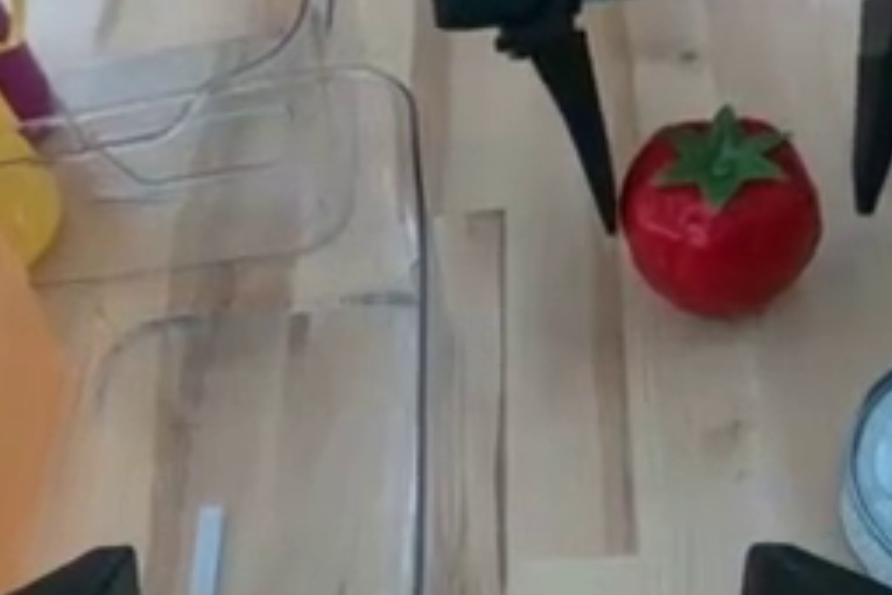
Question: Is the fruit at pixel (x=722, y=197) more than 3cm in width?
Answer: yes

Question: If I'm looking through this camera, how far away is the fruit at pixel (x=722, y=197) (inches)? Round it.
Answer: The depth is 14in.

